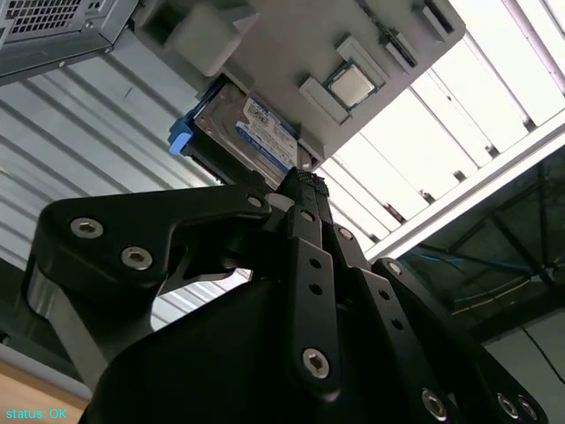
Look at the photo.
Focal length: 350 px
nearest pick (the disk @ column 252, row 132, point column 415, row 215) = the disk @ column 252, row 132
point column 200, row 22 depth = 0.183 meters
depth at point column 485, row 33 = 0.308 meters
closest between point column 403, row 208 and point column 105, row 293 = point column 105, row 293
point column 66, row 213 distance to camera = 0.074 meters
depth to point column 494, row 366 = 0.088 meters
